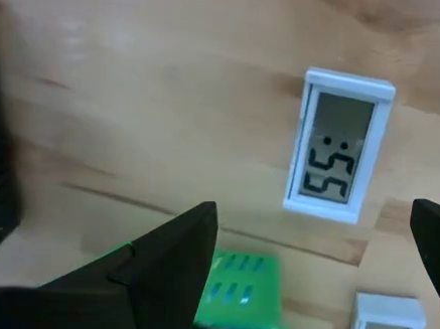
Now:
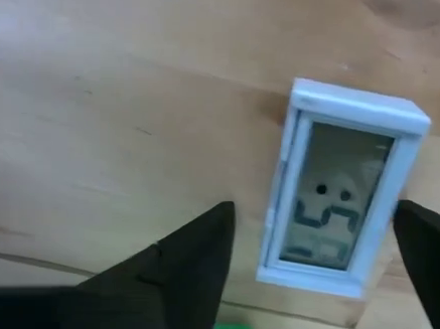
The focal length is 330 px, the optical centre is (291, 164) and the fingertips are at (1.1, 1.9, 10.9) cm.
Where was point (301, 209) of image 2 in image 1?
[313, 155]
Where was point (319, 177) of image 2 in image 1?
[326, 132]
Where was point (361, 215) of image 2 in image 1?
[356, 161]
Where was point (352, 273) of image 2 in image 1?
[351, 205]
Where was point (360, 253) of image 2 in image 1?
[355, 189]
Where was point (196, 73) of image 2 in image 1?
[245, 64]
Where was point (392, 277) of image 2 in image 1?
[385, 220]
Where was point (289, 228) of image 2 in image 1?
[305, 169]
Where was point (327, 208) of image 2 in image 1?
[332, 155]
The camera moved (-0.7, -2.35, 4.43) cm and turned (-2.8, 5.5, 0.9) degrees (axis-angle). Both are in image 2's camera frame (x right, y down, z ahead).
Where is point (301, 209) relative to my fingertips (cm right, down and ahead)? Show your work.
Match in image 1: (313, 155)
Lens distortion: small
Corrected for the turn = (313, 155) rotated by (2.8, -5.5, -0.9) degrees = (281, 139)
Parallax in y = 139 - 209 = -70 px
Pixels from centre = 139 - 164 = -25 px
Depth = (focal length * move down - pixels from centre * move ahead) / parallax = (330 * (-2.35) - (-25) * 4.43) / (-70) = (-775.5 - (-110.75)) / (-70) = -664.75 / (-70) = 9.5 cm
Right of the camera = (x - centre x) * depth / focal length = (301 - 291) * 9.5 / 330 = 0.3 cm
Down from the camera = (y - centre y) * depth / focal length = (209 - 164) * 9.5 / 330 = 1.3 cm
Offset = (right, down, depth) - fingertips = (0.3, 1.3, 9.5) - (1.1, 1.9, 10.9) = (-0.8, -0.6, -1.4) cm
Would closing now pinch that exact spot? maybe
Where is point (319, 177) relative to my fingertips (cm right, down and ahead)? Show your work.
Match in image 1: (326, 132)
Lens distortion: small
Corrected for the turn = (326, 132) rotated by (2.8, -5.5, -0.9) degrees = (294, 116)
Parallax in y = 116 - 177 = -61 px
Pixels from centre = 116 - 164 = -48 px
Depth = (focal length * move down - pixels from centre * move ahead) / parallax = (330 * (-2.35) - (-48) * 4.43) / (-61) = (-775.5 - (-212.64)) / (-61) = -562.86 / (-61) = 9.2 cm
Right of the camera = (x - centre x) * depth / focal length = (319 - 291) * 9.2 / 330 = 0.8 cm
Down from the camera = (y - centre y) * depth / focal length = (177 - 164) * 9.2 / 330 = 0.4 cm
Offset = (right, down, depth) - fingertips = (0.8, 0.4, 9.2) - (1.1, 1.9, 10.9) = (-0.3, -1.5, -1.7) cm
Would closing now pinch that exact spot? no
